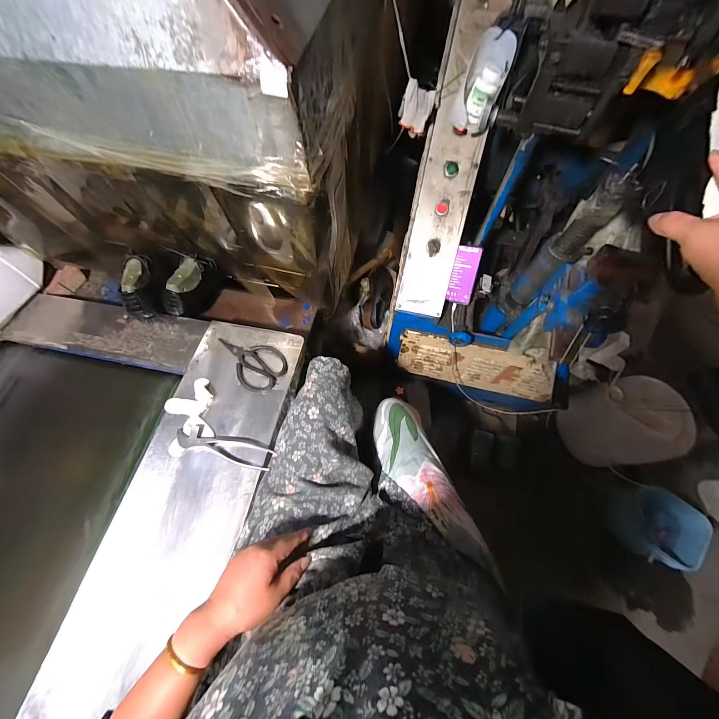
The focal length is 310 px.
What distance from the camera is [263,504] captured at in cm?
49.5

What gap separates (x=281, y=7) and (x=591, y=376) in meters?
0.946

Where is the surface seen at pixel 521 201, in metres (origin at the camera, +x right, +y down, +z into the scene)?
(0.528, -0.514, 1.005)

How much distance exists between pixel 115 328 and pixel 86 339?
63mm

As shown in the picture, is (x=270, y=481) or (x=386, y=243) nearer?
(x=270, y=481)

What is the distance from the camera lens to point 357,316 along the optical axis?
3.840 ft

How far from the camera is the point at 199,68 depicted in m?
0.357

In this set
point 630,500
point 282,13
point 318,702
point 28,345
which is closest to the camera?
point 318,702

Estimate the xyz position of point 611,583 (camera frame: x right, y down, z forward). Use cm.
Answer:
(96.2, 85.6, 118.3)

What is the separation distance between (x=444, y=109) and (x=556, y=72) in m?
0.307

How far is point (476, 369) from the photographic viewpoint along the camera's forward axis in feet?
3.363

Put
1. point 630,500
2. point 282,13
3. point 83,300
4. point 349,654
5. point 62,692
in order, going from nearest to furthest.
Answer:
point 349,654 < point 282,13 < point 62,692 < point 83,300 < point 630,500

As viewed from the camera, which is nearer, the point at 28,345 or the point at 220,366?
the point at 220,366

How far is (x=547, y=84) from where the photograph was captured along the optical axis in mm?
487

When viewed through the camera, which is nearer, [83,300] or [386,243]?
[83,300]

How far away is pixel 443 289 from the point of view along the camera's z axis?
830 millimetres

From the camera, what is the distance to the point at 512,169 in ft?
2.132

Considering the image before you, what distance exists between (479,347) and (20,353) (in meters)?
1.161

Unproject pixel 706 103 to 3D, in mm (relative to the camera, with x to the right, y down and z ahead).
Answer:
(417, -307, 372)

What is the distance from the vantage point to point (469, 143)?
73.2 cm

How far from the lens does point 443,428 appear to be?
1325mm

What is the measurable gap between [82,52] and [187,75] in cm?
13.1

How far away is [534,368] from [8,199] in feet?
4.344
